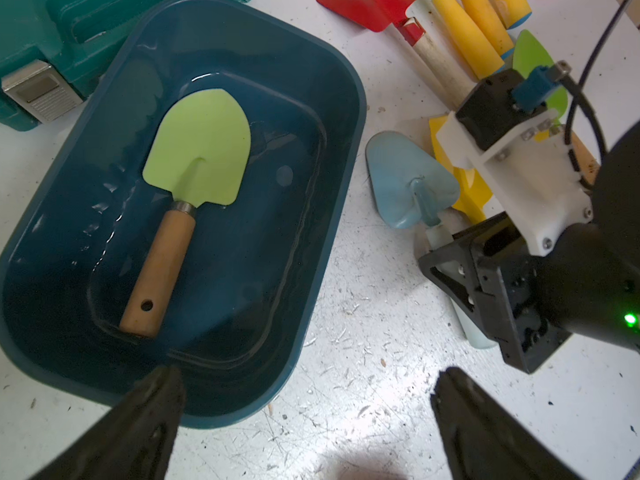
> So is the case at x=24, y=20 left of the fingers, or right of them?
left
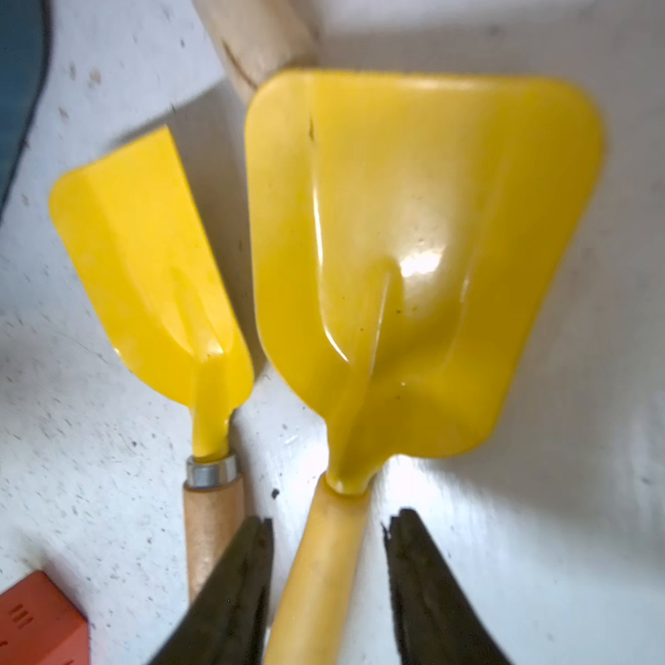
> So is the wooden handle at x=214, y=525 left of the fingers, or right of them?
left
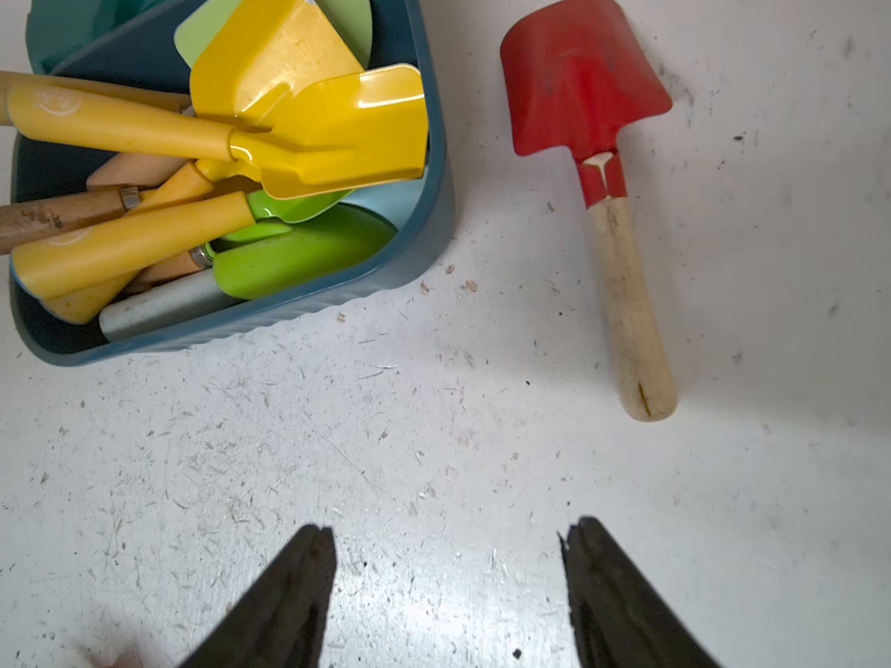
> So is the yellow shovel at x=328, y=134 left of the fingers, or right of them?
left
